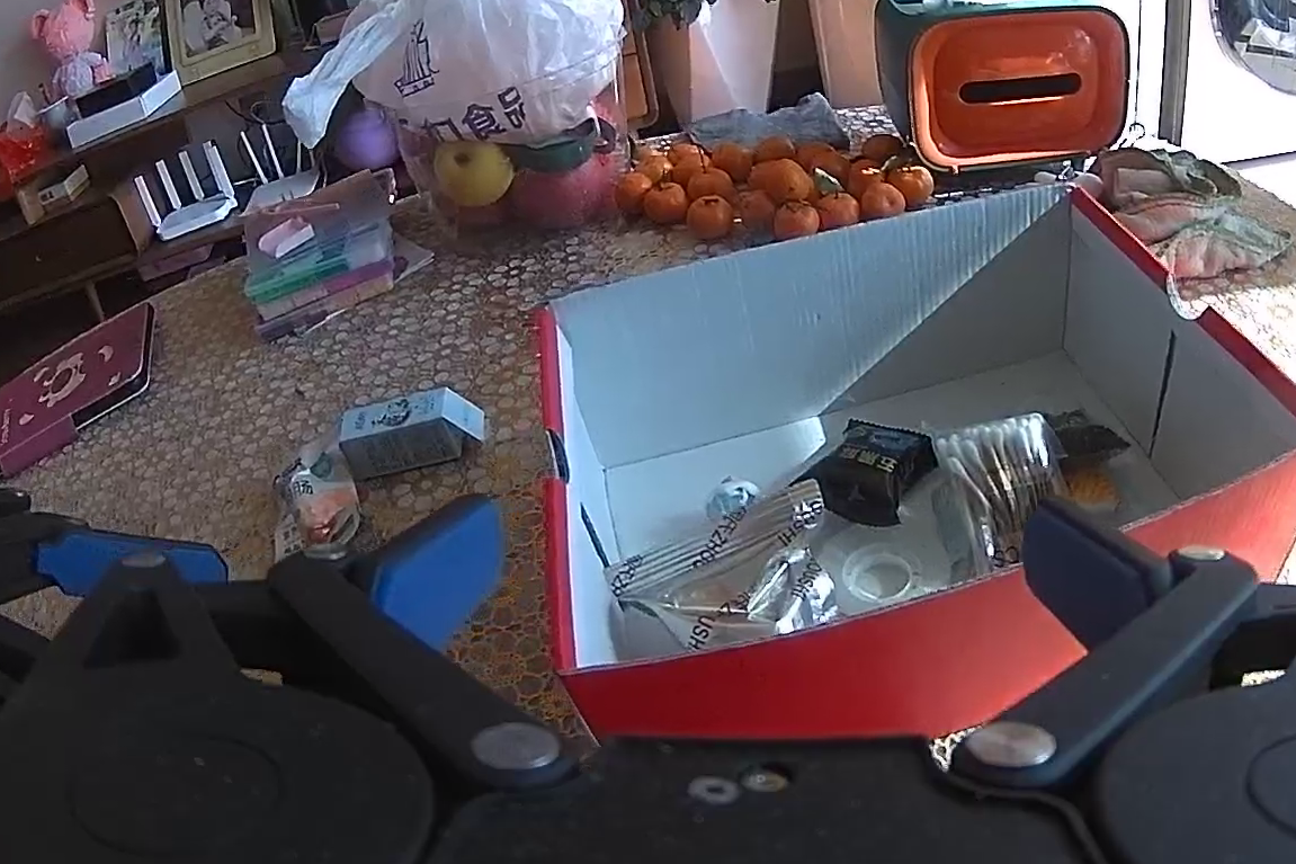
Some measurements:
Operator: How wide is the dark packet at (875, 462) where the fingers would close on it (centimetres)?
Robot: Approximately 3.8 cm
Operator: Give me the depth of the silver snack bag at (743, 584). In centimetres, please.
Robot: Approximately 30.5 cm
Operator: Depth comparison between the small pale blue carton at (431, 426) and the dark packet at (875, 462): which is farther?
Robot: The small pale blue carton
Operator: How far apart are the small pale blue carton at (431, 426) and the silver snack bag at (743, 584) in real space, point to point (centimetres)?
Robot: Approximately 23.4 cm
